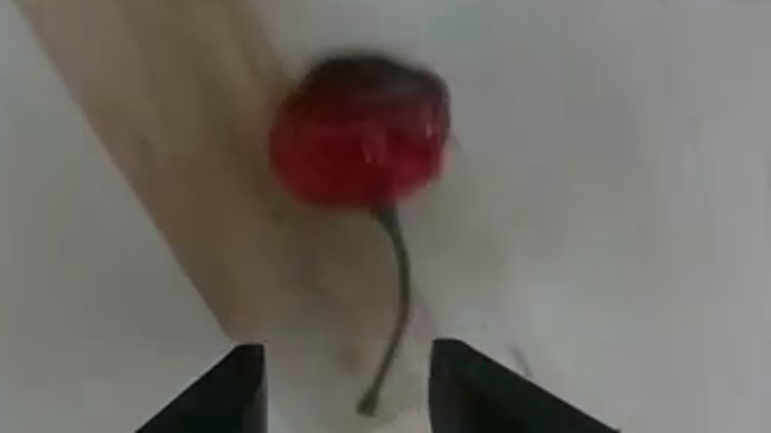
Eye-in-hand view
1. The small red cherry @ (359, 133): how do the jaws need to move on all three axes to get there? I need it in cm.
right by 0.0; up by 3.7; back by 0.7
